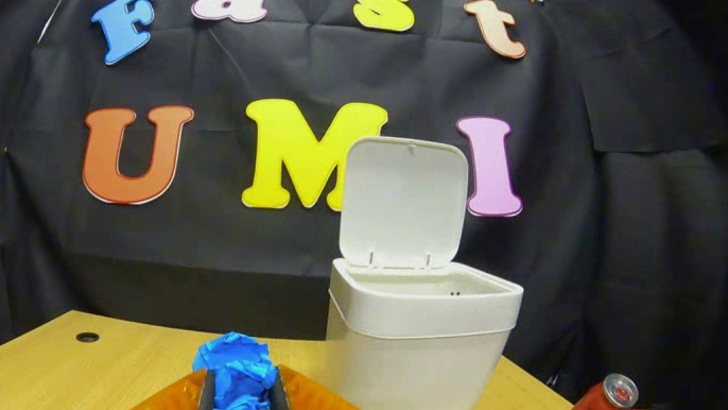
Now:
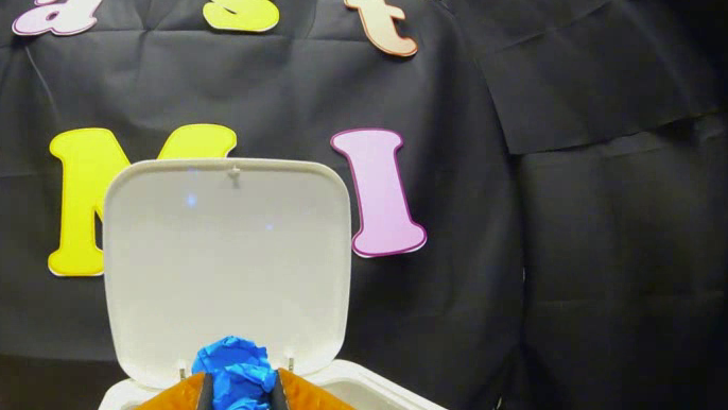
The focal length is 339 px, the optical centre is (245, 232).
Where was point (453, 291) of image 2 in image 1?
[537, 256]
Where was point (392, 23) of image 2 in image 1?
[504, 28]
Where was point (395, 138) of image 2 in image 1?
[505, 126]
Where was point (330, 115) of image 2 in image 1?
[457, 103]
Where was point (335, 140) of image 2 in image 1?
[460, 124]
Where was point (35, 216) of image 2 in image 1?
[231, 161]
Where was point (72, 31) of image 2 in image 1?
[248, 19]
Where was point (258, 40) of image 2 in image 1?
[399, 38]
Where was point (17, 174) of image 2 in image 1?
[215, 129]
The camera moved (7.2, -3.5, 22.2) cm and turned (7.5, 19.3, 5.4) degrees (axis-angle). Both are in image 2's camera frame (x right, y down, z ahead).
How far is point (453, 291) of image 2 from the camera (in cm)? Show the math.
Match in image 1: (537, 256)
Lens distortion: too large to triangulate
Depth ≈ 59.1 cm
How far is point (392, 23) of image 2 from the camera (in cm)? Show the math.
Match in image 1: (504, 28)
Lens distortion: too large to triangulate
Depth ≈ 72.4 cm
